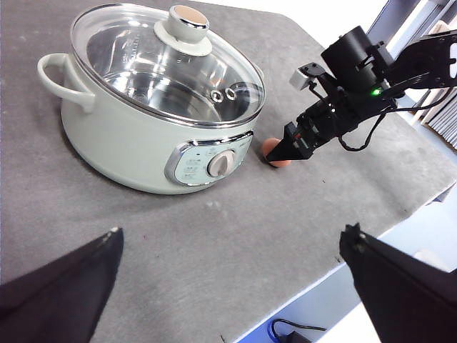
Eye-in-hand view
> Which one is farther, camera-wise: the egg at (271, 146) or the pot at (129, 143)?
The egg.
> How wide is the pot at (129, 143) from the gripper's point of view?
9.6 inches.
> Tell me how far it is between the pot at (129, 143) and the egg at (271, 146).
10.6 inches.
